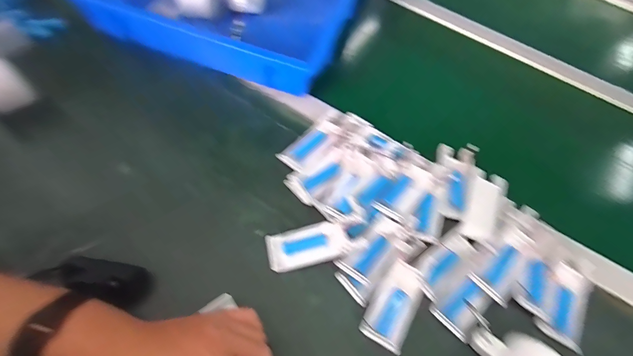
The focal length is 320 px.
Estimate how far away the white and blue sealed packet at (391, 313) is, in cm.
33.8
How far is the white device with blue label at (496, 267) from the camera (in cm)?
35.8
